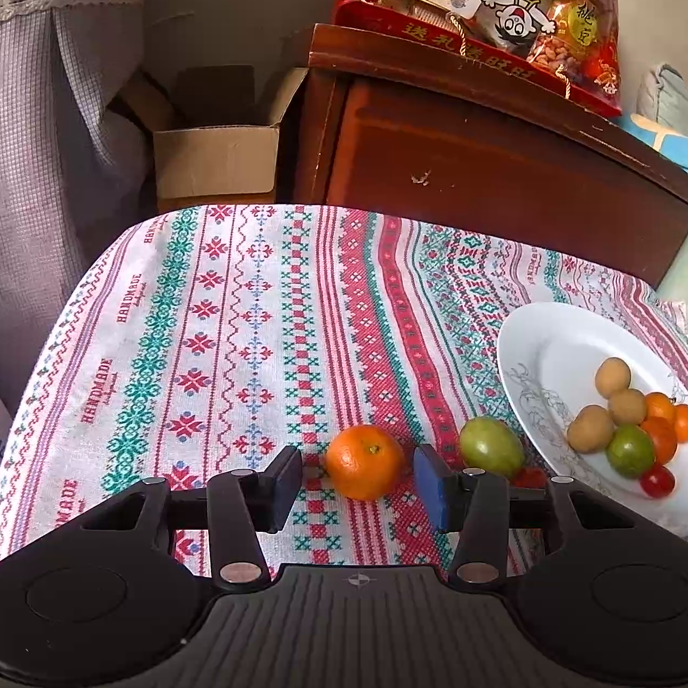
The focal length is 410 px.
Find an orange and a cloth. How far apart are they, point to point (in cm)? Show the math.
Orange: pixel (364, 458), depth ≈ 15.7 cm
Cloth: pixel (225, 336), depth ≈ 22.0 cm
Offset in the image plane ≈ 9.4 cm
Depth offset = 22.0 - 15.7 = 6.3 cm
Straight-line distance = √(offset in the image plane² + depth offset²) = √(9.4² + 6.3²) = 11.3 cm
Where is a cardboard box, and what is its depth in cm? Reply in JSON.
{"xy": [222, 158], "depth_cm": 34.1}
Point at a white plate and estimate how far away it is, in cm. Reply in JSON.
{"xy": [553, 348], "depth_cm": 27.1}
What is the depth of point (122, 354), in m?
0.191
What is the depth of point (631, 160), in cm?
26.9
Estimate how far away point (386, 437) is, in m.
0.167
